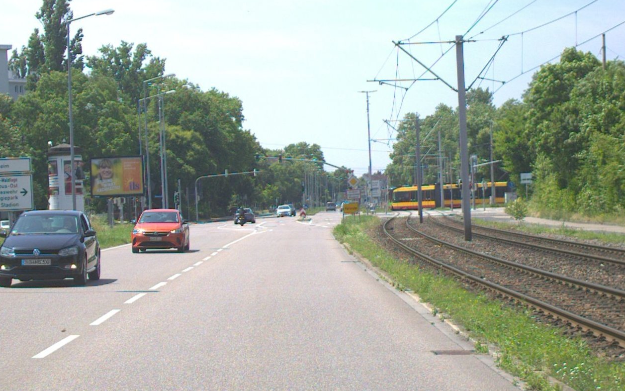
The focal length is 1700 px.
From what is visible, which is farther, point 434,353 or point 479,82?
point 479,82

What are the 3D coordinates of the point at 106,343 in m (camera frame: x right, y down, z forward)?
(-2.29, 1.64, 18.87)

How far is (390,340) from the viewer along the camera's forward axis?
1944 centimetres

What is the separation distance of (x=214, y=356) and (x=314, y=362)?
126 centimetres

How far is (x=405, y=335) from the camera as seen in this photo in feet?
65.7

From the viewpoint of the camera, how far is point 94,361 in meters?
16.8

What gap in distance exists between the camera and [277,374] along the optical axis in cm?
1536

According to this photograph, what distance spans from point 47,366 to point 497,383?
4.32 m

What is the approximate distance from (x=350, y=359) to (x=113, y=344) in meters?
3.12

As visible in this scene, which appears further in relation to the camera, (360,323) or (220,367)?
(360,323)

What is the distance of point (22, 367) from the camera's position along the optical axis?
52.9ft

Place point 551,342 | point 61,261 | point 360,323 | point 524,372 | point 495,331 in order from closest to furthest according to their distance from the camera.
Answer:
point 524,372 < point 551,342 < point 495,331 < point 360,323 < point 61,261

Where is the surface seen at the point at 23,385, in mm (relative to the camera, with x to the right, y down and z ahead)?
(-2452, 1604, 14377)

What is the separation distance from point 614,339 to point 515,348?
166cm

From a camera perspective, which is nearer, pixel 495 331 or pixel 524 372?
pixel 524 372

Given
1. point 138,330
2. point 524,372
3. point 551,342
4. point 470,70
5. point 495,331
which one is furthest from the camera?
point 470,70

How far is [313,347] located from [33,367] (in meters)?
3.46

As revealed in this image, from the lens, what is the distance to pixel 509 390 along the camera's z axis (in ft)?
46.2

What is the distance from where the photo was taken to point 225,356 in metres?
17.3

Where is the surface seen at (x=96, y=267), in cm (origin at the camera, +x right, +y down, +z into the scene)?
(-418, 138, 3278)

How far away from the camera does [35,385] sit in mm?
14371

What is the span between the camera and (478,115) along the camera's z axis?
202 ft

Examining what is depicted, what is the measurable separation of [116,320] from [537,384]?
9.12 meters
